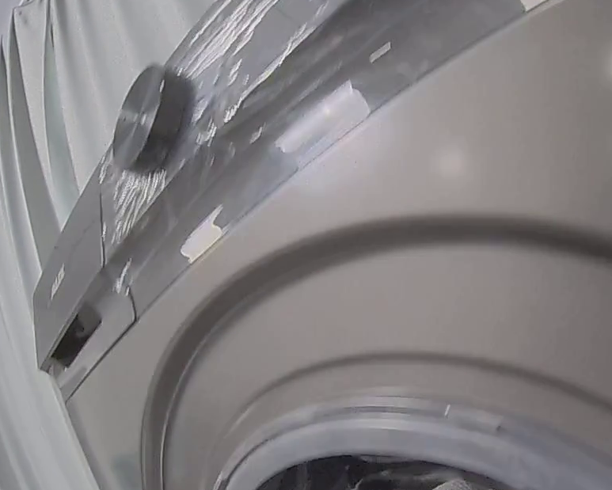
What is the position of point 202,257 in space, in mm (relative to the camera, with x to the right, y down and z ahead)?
(-51, 5, 204)

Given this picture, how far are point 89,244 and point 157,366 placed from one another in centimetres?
10.2

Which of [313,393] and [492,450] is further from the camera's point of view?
[313,393]

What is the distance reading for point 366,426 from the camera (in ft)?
0.50

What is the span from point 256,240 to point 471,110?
3.95 inches

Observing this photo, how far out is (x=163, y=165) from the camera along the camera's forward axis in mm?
210

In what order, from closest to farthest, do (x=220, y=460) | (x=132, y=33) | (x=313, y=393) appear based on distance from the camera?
(x=313, y=393) → (x=220, y=460) → (x=132, y=33)

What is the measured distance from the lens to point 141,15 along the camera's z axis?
1231mm

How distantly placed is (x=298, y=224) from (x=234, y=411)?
4.58 inches

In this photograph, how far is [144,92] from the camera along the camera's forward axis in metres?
0.21

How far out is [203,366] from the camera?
0.749 feet

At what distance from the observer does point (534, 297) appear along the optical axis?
123 millimetres

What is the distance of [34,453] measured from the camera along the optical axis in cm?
163.0

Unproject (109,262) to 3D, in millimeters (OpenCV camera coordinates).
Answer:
(-120, 6, 246)

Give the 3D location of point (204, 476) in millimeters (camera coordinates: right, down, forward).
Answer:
(-70, 146, 237)

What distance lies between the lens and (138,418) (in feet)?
0.85

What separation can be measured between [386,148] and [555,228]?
6.2cm

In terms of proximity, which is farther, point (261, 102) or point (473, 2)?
point (261, 102)

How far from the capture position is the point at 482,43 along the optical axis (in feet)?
0.41

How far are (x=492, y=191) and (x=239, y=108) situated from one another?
0.355 ft

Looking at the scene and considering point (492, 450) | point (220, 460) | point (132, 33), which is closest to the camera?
point (492, 450)

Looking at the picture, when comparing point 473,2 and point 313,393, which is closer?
point 473,2

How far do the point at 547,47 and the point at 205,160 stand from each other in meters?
0.14
